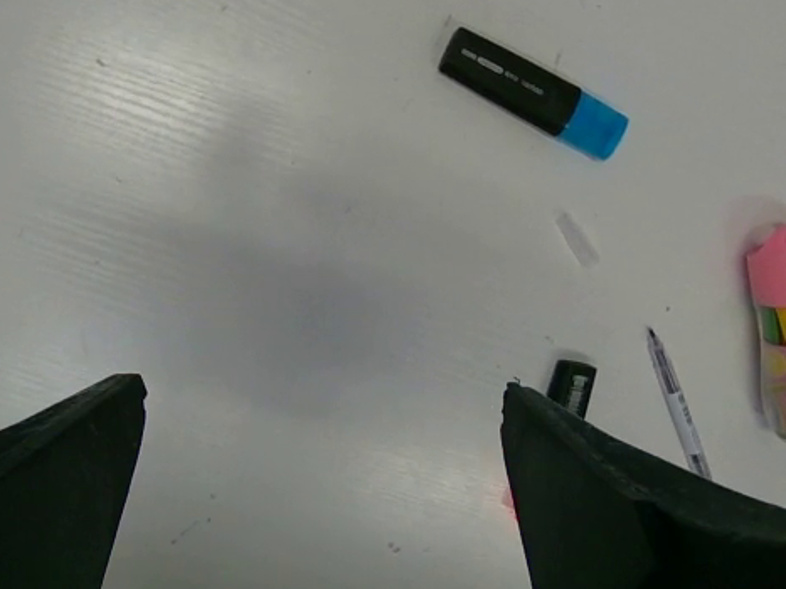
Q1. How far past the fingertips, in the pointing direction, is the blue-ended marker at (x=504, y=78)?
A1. 22.5 cm

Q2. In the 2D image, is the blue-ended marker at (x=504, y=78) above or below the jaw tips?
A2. above

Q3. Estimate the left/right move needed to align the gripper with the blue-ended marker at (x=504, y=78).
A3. 8.4 cm right

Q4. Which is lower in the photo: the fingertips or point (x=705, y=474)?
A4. point (x=705, y=474)

